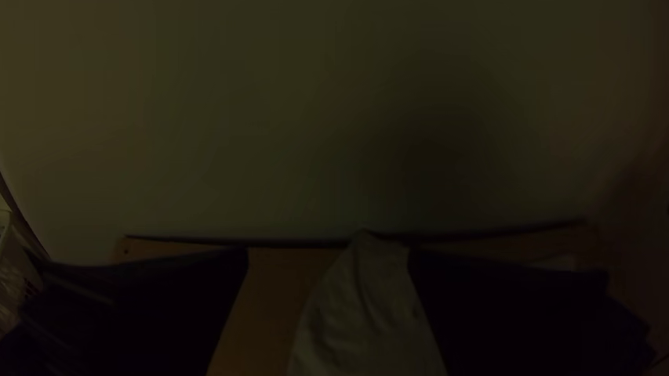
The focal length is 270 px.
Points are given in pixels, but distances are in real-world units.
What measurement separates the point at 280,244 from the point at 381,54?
318 millimetres

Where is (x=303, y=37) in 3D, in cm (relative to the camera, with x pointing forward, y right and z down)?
(21.7, -2.8, -13.5)

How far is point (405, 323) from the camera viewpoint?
33.1cm

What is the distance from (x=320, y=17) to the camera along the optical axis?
204 mm

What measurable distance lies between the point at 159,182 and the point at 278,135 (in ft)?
0.590

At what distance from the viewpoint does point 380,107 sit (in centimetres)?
28.0

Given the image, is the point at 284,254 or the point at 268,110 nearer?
the point at 268,110

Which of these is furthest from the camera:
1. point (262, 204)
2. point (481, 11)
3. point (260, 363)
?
point (262, 204)

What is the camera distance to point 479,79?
0.860ft

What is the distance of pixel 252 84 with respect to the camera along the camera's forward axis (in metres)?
0.242

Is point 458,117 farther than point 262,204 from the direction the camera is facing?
No

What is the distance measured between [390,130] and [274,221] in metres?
0.208

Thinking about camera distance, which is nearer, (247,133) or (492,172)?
(247,133)

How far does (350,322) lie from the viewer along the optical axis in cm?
32.7

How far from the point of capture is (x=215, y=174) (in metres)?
0.314

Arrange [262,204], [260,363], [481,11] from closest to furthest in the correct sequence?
1. [481,11]
2. [260,363]
3. [262,204]

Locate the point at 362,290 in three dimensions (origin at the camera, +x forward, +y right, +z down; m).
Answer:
(0.364, 0.040, 0.145)

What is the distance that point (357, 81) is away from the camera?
0.836 feet

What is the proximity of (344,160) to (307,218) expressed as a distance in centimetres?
11.2

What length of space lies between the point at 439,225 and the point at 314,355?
30.0 centimetres

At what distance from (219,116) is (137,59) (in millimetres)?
113

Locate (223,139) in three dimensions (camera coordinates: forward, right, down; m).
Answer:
(0.280, -0.123, -0.054)

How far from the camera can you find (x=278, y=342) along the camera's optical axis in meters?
0.300
